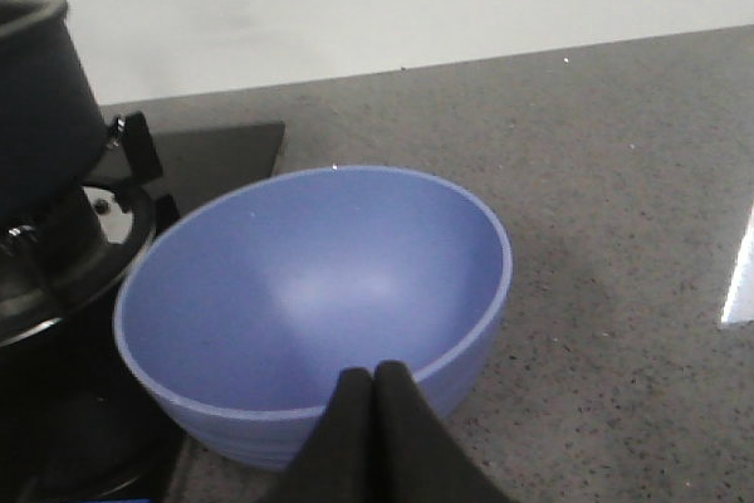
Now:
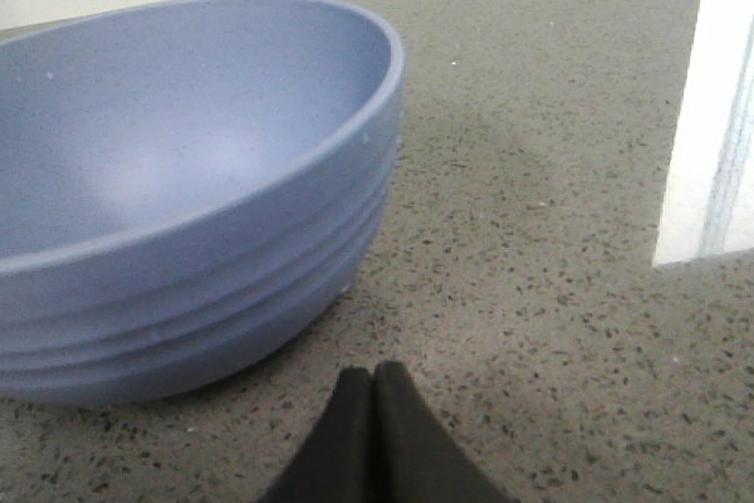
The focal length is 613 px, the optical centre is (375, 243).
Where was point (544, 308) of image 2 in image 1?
[597, 428]
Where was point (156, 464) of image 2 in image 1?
out of view
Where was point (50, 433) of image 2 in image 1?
[248, 477]
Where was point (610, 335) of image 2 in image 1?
[643, 457]
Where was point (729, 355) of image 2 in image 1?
[727, 485]
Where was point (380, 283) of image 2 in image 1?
[475, 390]
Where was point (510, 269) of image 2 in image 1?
[575, 391]
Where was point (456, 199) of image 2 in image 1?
[537, 321]
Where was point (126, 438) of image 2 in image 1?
hidden
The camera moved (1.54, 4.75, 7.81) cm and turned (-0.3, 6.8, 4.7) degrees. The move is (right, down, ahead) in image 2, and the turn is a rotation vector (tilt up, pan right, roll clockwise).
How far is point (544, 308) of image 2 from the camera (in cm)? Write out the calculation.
Same point in image 1: (597, 428)
Lens distortion: small
Without the rotation = (597, 428) rotated by (0.3, -6.8, -4.7) degrees = (531, 403)
Parallax in y = 403 - 308 = 95 px
Pixels from centre = 403 - 243 = 160 px
Depth = (focal length * move down - pixels from centre * move ahead) / parallax = (613 * 4.75 - 160 * 7.81) / 95 = (2911.75 - 1249.6) / 95 = 1662.15 / 95 = 17.5 cm
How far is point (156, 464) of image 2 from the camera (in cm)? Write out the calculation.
Same point in image 1: out of view, so can't triangulate
Depth by eye: about 15.2 cm
